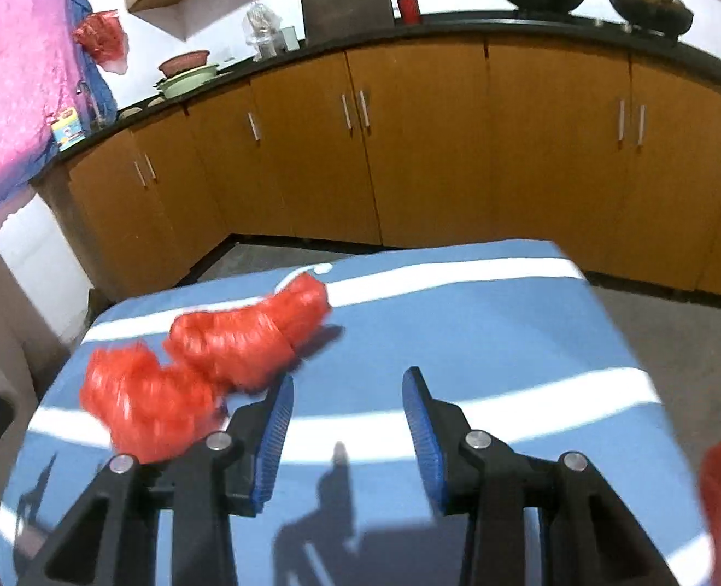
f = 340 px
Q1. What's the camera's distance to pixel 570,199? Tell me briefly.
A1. The camera is 77.0 centimeters from pixel 570,199.

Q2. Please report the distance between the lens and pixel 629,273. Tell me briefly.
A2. 80.1 centimeters or so.

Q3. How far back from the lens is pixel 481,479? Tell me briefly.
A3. 6.4 centimeters or so.

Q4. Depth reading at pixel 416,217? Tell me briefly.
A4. Approximately 103.6 centimeters.

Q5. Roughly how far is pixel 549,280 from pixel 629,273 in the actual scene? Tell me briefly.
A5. That's roughly 88.1 centimeters.

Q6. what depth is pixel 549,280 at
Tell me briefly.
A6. 25.0 centimeters from the camera.

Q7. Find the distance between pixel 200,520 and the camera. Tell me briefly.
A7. About 4.9 centimeters.

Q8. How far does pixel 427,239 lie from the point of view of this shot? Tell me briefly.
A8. It's 107.4 centimeters away.

